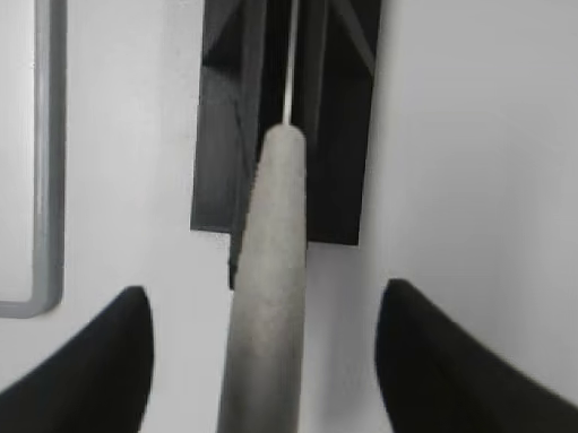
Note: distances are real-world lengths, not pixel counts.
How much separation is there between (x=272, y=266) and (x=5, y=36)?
0.701 feet

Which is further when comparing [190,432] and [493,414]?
[190,432]

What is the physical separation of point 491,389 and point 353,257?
0.645 ft

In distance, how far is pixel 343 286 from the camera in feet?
0.91

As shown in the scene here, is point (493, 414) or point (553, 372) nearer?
point (493, 414)

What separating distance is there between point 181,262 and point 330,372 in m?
0.09

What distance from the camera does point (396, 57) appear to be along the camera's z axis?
0.27 metres

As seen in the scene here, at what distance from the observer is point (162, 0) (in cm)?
26.1

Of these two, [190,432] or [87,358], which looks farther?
[190,432]

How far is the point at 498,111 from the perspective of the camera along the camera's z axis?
268mm

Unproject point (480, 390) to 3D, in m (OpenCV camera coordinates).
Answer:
(0.026, 0.024, 0.079)

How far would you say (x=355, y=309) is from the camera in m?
0.28

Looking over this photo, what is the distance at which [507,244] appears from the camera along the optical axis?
10.84 inches

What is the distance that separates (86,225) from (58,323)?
5.2 centimetres

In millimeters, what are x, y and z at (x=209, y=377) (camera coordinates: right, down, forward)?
(-40, 81, 281)

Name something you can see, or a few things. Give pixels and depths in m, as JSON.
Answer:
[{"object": "knife handle", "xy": [270, 301], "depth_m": 0.117}, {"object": "black holder", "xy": [341, 164], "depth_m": 0.264}]

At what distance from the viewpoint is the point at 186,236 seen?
0.897 ft

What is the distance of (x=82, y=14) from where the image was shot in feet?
0.86
